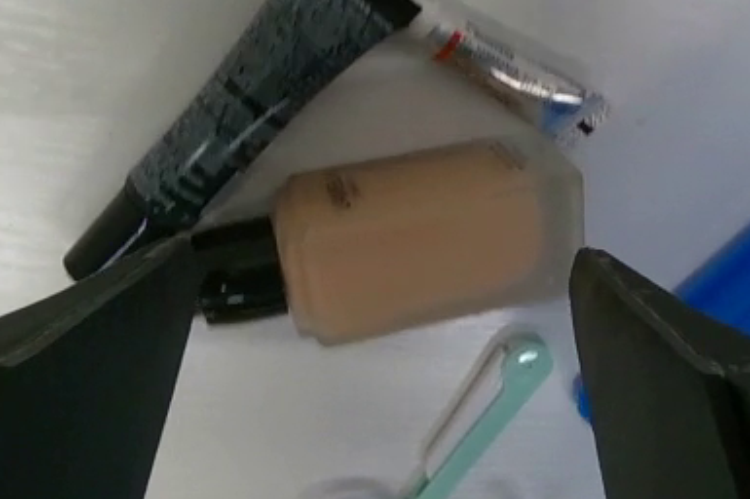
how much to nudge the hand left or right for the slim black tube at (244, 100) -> Around 2.9 cm to the left.
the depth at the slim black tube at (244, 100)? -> The slim black tube at (244, 100) sits about 16.3 cm away.
